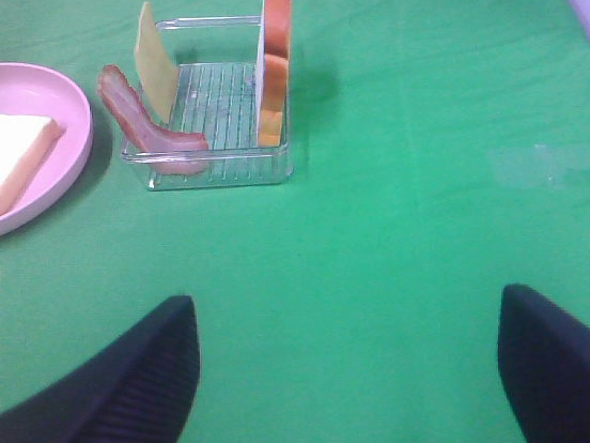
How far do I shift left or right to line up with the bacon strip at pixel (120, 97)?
I'd say 17.1 cm to the left.
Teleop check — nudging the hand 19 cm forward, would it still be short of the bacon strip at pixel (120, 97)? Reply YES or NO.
YES
